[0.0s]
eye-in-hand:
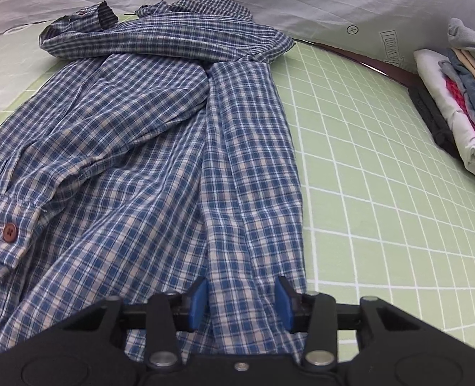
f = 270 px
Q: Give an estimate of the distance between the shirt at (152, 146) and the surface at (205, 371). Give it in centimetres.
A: 20.3 cm.
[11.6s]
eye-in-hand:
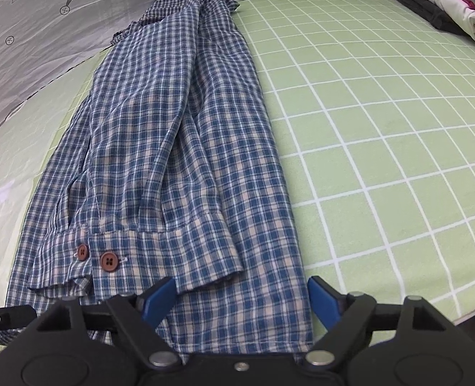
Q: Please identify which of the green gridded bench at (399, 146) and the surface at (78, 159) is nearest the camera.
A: The green gridded bench at (399, 146).
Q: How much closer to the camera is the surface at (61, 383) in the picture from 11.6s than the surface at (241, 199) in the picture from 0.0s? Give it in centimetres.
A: 16.5 cm.
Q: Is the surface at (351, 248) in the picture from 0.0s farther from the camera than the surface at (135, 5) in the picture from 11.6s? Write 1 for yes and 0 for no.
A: 0
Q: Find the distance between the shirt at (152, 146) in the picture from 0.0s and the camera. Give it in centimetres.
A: 22.3 cm.
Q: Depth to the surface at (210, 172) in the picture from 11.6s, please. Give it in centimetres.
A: 19.9 cm.
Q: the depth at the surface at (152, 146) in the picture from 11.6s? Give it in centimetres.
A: 21.1 cm.
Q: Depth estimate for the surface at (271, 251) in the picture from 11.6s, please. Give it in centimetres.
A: 15.9 cm.
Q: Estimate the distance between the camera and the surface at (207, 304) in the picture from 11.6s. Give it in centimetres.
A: 15.7 cm.
